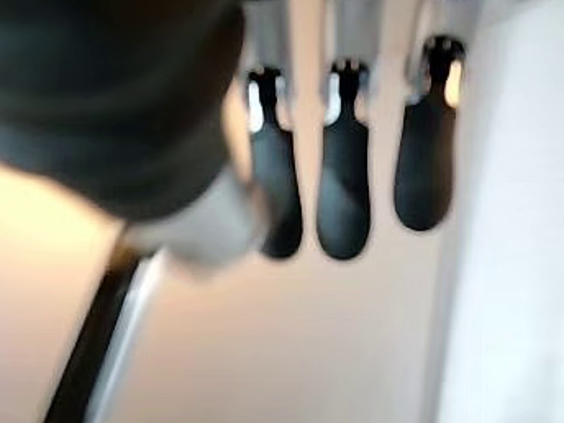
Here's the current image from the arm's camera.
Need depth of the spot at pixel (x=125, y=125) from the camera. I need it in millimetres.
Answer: Approximately 79 millimeters
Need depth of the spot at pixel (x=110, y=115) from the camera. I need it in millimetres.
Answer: Approximately 76 millimeters
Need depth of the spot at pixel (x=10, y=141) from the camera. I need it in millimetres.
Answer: Approximately 86 millimeters
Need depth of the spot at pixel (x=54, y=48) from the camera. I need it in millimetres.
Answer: Approximately 63 millimeters
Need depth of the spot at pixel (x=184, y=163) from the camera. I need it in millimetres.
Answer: Approximately 107 millimeters
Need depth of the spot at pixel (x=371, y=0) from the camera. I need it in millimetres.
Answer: Approximately 120 millimeters
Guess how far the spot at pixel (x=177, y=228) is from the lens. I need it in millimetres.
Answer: Approximately 134 millimeters
